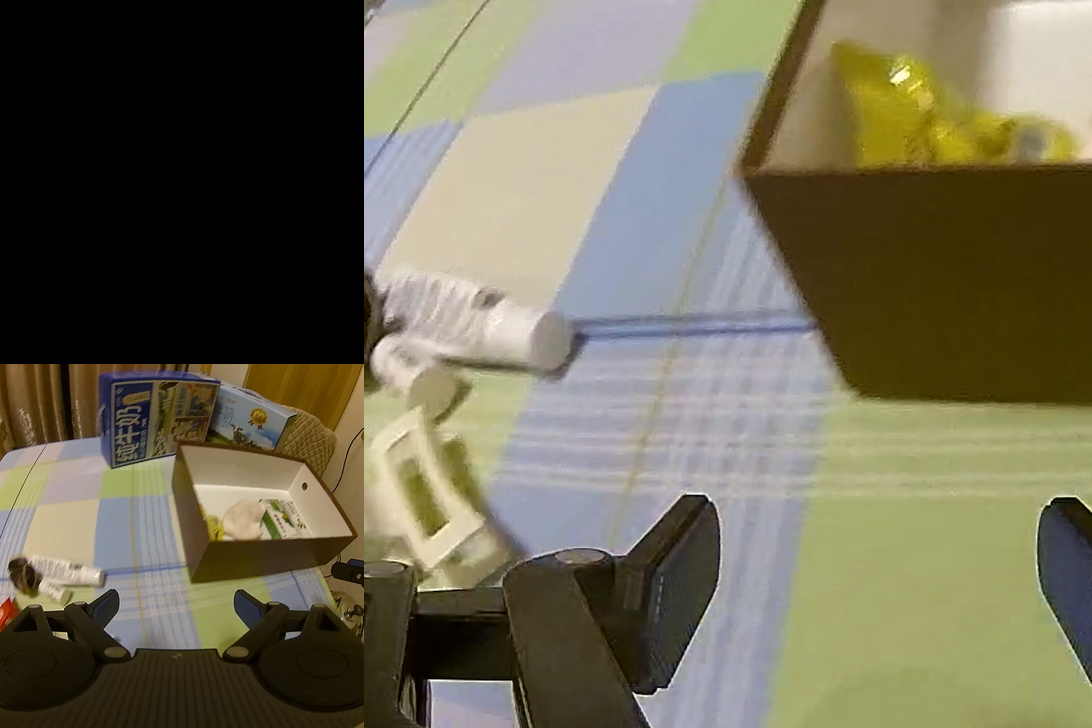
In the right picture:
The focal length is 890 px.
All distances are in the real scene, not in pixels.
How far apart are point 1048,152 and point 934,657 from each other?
202 millimetres

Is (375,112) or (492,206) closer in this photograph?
(492,206)

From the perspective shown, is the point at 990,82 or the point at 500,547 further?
the point at 990,82

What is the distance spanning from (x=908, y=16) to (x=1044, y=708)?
0.307m

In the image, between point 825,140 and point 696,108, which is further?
point 696,108

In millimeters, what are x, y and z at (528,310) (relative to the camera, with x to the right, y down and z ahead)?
(-90, -23, 404)

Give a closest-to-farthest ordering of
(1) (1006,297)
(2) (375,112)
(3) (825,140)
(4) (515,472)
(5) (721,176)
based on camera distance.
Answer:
(1) (1006,297) → (3) (825,140) → (4) (515,472) → (5) (721,176) → (2) (375,112)

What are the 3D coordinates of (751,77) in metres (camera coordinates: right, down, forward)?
(0.010, -0.155, 0.480)

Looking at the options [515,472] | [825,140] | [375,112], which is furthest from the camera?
[375,112]

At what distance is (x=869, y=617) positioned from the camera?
29.0 cm

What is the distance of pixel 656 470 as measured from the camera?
35.7cm

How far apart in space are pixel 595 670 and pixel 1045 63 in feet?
1.321

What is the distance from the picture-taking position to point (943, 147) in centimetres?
31.9

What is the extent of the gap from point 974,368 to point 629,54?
0.338 meters

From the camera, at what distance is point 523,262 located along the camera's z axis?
462mm

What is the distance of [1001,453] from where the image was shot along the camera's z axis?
30.6 centimetres

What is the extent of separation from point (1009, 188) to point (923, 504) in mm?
126

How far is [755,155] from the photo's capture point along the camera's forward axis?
26.5cm

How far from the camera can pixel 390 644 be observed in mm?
78

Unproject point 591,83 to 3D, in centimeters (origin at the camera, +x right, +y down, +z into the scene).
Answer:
(-8.6, -16.7, 53.4)

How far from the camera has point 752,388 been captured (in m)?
0.364

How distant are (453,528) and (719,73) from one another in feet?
0.950

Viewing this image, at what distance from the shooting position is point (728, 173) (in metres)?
0.442
